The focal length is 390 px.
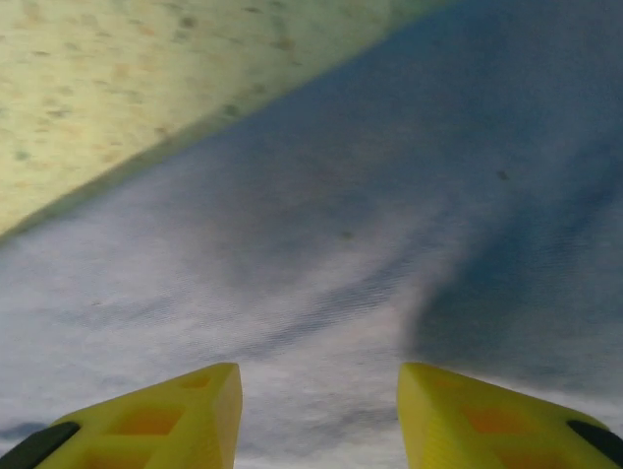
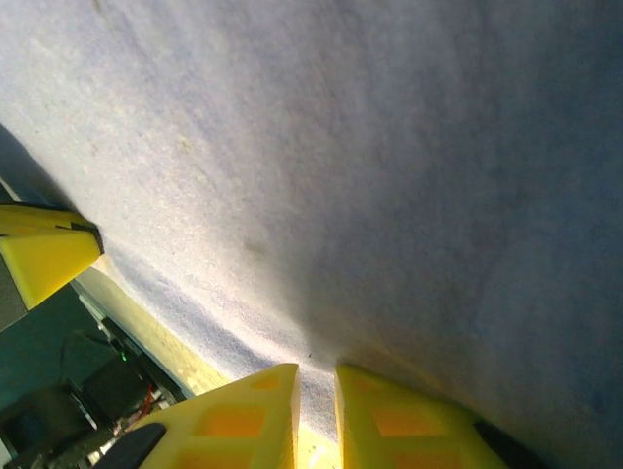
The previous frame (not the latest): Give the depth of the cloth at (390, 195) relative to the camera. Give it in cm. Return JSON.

{"result_cm": 8.6}

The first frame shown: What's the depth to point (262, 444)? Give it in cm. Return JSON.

{"result_cm": 14.2}

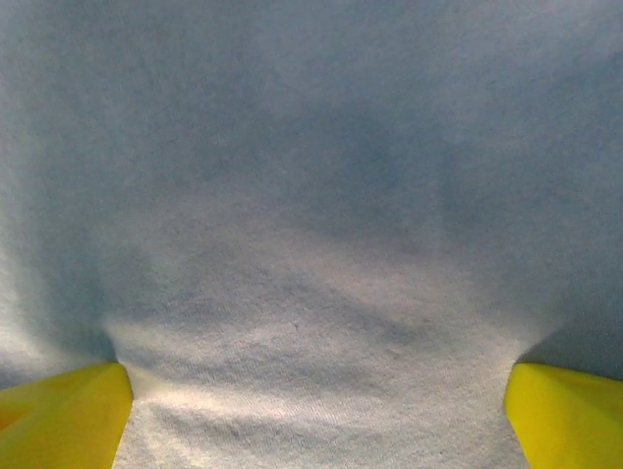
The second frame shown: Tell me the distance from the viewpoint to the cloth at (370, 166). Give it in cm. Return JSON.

{"result_cm": 5.7}

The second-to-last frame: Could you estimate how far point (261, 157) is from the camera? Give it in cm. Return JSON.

{"result_cm": 7.3}

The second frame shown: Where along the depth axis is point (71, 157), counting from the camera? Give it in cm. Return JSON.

{"result_cm": 15.8}

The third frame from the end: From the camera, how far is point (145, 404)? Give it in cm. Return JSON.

{"result_cm": 7.0}

